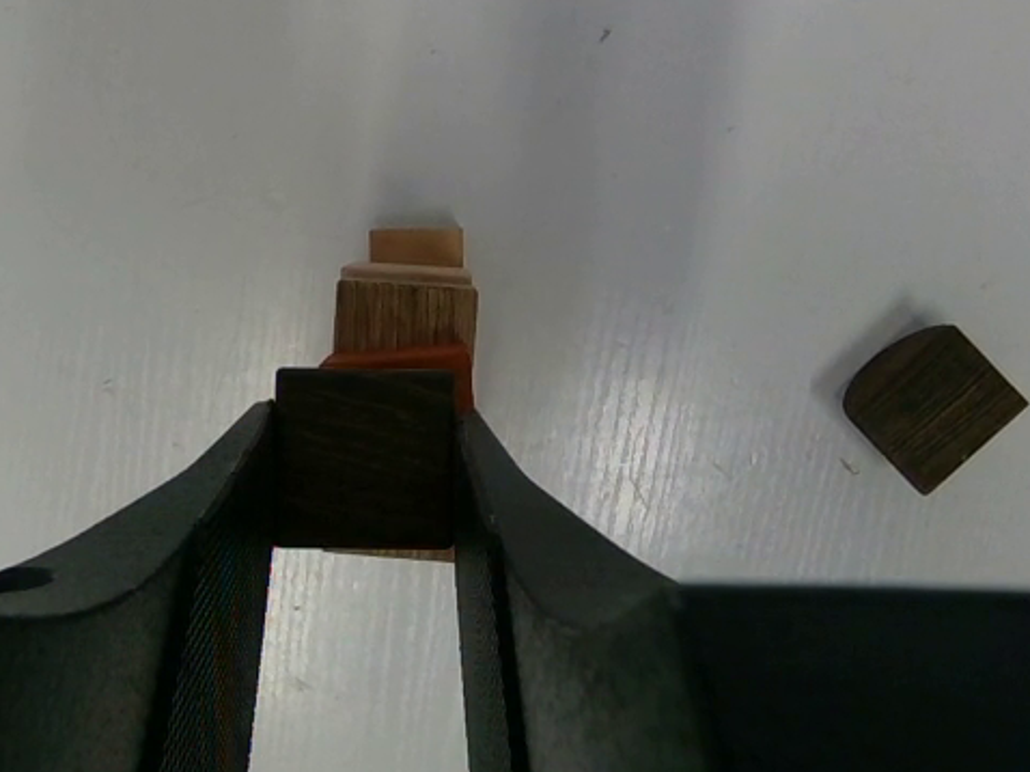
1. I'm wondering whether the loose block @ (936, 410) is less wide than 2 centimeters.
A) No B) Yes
A
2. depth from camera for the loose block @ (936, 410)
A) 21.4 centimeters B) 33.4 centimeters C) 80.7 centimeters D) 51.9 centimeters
A
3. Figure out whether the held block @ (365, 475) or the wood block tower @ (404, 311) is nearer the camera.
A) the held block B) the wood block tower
A
